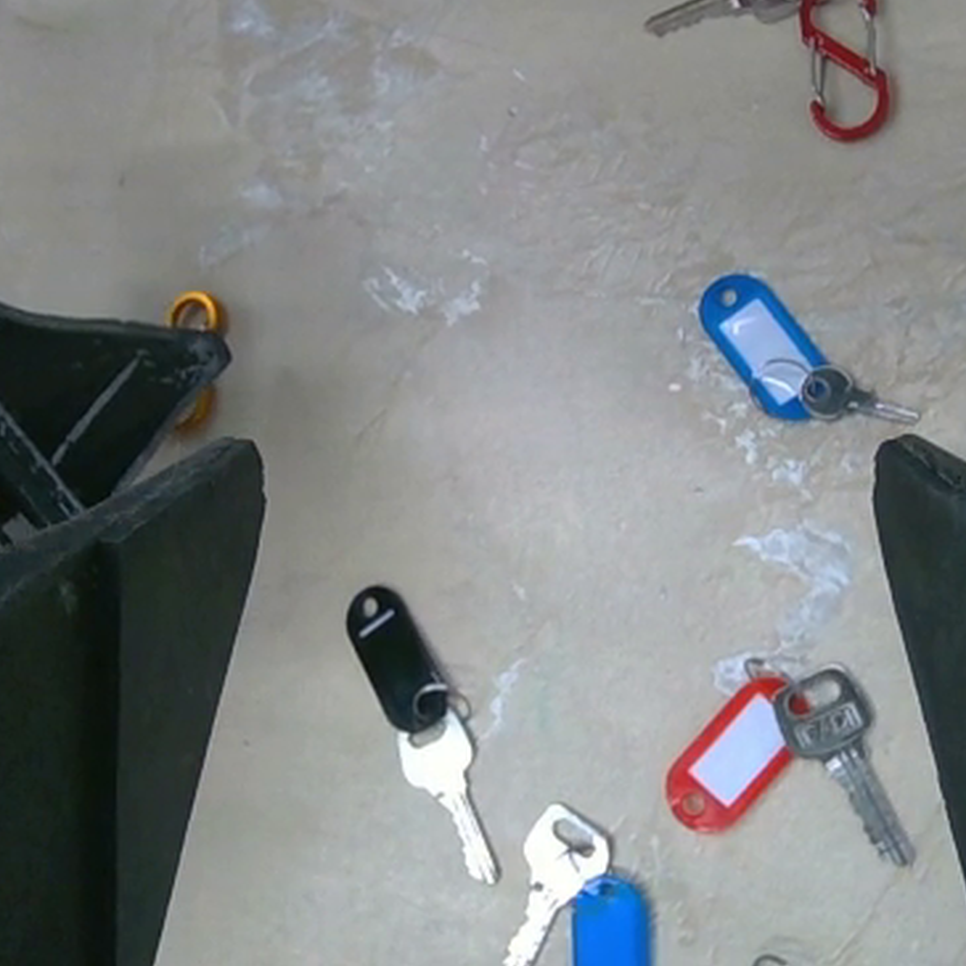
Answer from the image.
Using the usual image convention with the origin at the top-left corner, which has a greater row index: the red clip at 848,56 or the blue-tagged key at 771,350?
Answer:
the blue-tagged key
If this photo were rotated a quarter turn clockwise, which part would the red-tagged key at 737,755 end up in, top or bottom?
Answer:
bottom
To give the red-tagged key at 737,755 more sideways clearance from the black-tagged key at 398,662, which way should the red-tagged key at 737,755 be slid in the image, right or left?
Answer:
right
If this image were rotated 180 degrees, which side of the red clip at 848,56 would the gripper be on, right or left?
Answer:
right
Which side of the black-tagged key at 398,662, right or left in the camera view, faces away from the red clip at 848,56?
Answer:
left
